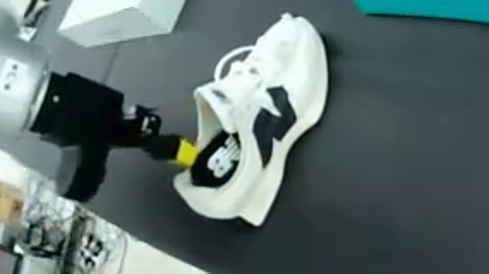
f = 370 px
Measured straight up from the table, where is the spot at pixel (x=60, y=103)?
Measured up from the table, the spot at pixel (x=60, y=103) is at 272 mm.
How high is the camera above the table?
The camera is 403 mm above the table.
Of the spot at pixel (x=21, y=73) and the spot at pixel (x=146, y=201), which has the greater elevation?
The one that's higher is the spot at pixel (x=21, y=73).
